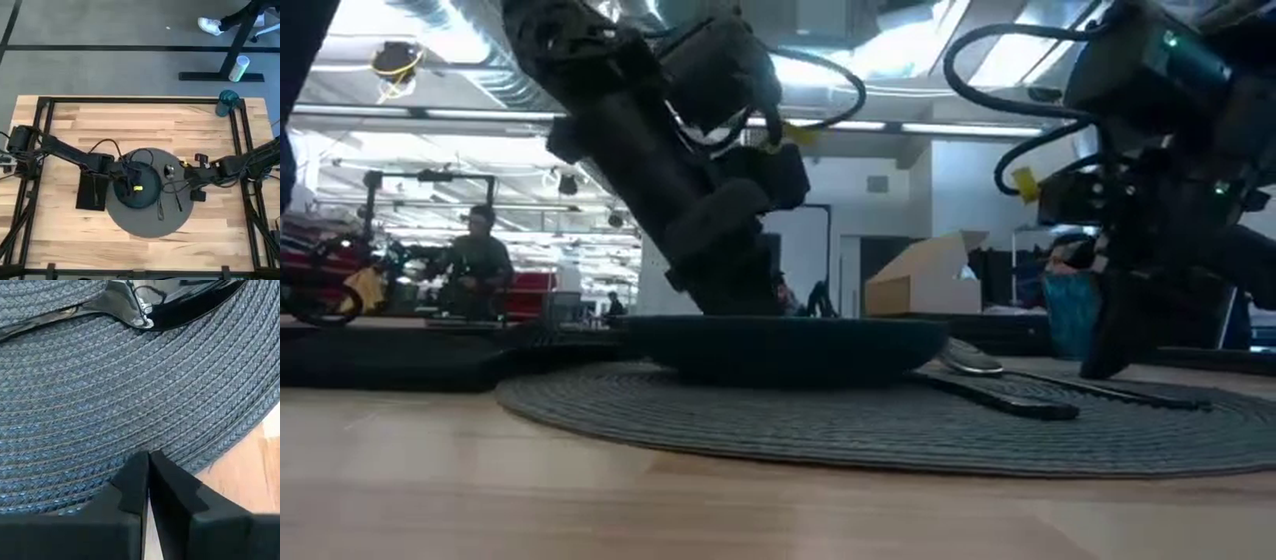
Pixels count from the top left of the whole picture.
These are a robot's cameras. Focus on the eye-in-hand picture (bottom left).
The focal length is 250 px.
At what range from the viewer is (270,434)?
11.5 cm

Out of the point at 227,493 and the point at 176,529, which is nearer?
the point at 176,529

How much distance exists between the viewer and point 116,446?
0.10 metres

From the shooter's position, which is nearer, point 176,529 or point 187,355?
point 176,529

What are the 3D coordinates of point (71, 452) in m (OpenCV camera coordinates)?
(-0.028, 0.013, 0.100)

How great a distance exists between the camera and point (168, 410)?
0.11 metres

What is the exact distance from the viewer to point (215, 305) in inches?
4.59

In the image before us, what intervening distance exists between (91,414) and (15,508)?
4.7 cm

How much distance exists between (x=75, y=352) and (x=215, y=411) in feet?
0.21

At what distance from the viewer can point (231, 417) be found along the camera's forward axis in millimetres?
111

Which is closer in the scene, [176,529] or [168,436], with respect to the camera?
[176,529]

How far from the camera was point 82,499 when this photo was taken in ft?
0.33

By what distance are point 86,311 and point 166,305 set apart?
0.04m

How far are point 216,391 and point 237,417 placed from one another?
0.047ft

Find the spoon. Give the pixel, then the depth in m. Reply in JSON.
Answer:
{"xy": [72, 315], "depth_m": 0.105}

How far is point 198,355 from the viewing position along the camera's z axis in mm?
113

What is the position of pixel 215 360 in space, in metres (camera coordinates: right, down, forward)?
(0.033, -0.026, 0.114)

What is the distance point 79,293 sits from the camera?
106 mm
